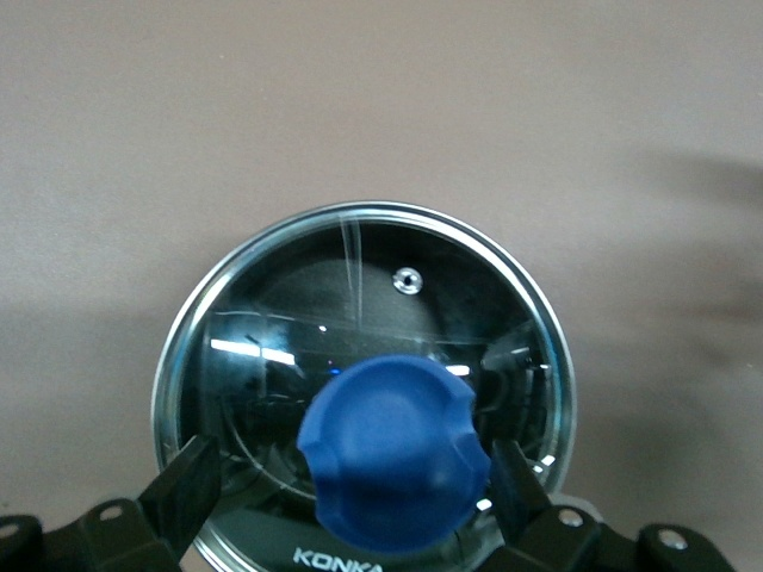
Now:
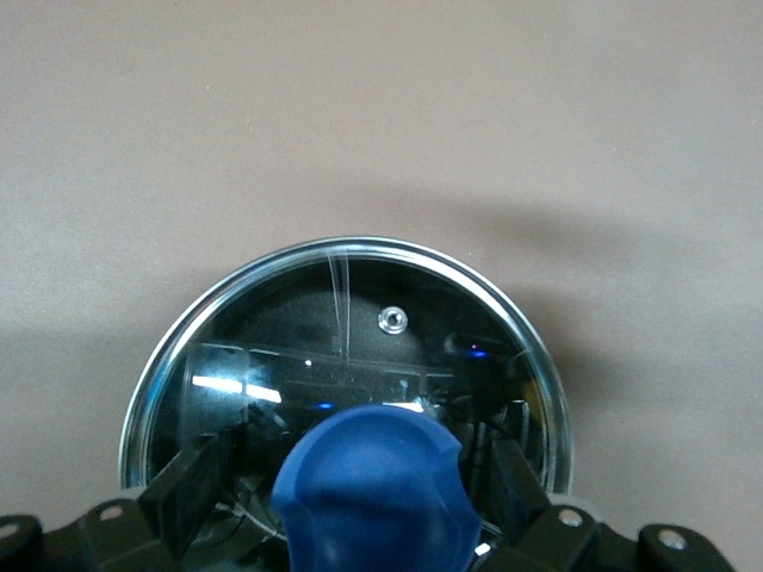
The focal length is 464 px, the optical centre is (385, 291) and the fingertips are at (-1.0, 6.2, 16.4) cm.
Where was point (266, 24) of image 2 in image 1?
out of view
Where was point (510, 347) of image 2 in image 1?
[520, 313]
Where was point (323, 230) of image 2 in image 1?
[336, 195]
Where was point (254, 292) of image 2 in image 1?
[269, 259]
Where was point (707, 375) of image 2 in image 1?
[708, 346]
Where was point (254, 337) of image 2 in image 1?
[270, 303]
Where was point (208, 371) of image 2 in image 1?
[226, 335]
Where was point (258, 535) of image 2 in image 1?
[273, 486]
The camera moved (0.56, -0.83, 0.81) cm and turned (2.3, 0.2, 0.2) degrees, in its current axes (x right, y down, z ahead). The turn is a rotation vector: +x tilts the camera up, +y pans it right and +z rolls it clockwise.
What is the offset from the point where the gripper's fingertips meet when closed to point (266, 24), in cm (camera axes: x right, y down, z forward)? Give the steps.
Same point in image 1: out of view, so can't triangulate
Depth by eye ≈ 26.7 cm
Right of the camera = (x − centre x) × depth ÷ focal length = (266 − 385) × 26.7 ÷ 464 = -6.8 cm
Down from the camera = (y − centre y) × depth ÷ focal length = (24 − 291) × 26.7 ÷ 464 = -15.4 cm
From the fingertips = (right, down, depth) − fingertips = (-6.8, -15.4, 26.7) − (-1.0, 6.2, 16.4) = (-5.8, -21.6, 10.3) cm
Between the fingers? no
